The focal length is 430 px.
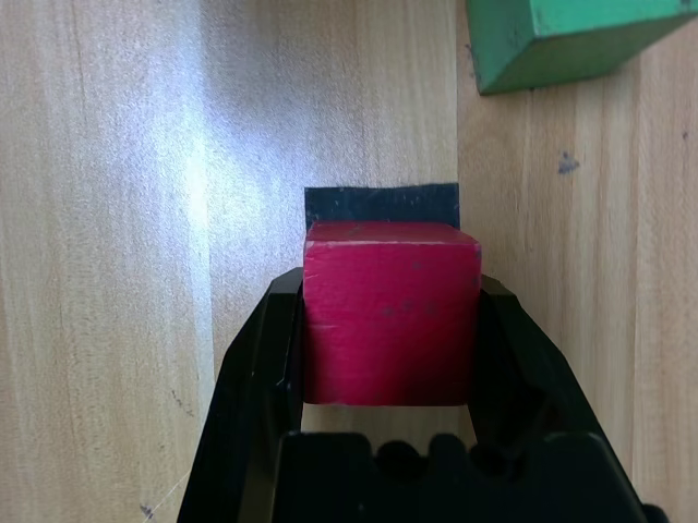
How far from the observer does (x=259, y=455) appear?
2.82 inches

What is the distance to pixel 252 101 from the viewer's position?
0.455 ft

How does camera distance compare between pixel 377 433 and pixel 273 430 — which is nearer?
pixel 273 430

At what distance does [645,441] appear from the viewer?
0.141 metres

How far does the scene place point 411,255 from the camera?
9.8 centimetres

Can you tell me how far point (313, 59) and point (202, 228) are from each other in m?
0.065

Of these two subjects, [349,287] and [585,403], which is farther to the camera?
[349,287]

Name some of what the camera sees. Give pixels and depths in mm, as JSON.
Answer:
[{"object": "red block", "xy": [389, 323], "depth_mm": 101}]

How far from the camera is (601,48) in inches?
4.42

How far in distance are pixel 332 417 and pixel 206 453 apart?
3.15 inches

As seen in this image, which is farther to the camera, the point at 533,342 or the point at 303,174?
the point at 303,174

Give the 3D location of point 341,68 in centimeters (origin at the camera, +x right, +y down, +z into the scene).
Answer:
(-0.1, -6.1, 13.8)

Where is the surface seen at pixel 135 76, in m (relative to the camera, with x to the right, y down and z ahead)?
(-0.068, -0.059, 0.139)

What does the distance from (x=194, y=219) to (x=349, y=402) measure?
0.079 metres

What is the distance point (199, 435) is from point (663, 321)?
0.158 meters

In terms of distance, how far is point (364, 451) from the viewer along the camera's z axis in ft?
0.197

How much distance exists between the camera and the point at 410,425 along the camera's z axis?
0.470ft

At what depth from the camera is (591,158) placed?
0.450 feet
